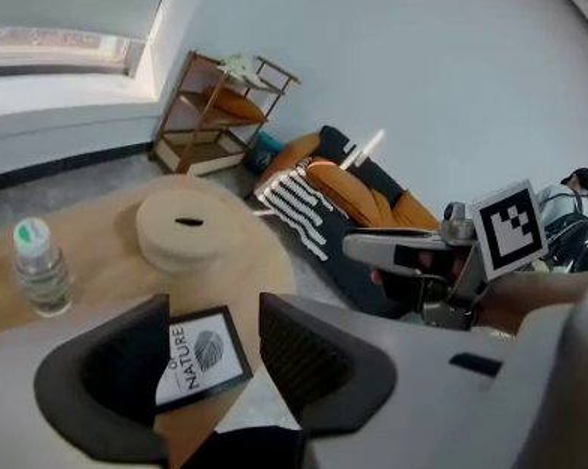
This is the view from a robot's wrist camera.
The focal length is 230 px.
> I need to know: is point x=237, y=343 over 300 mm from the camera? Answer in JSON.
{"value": true}
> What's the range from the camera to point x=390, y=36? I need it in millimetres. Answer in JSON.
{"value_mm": 1459}
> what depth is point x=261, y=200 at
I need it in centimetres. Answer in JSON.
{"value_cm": 150.7}
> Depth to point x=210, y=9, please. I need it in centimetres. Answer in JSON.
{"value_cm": 72.9}
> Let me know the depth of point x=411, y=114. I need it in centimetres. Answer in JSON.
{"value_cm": 176.8}
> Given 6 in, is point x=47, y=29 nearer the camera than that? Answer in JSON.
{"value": false}
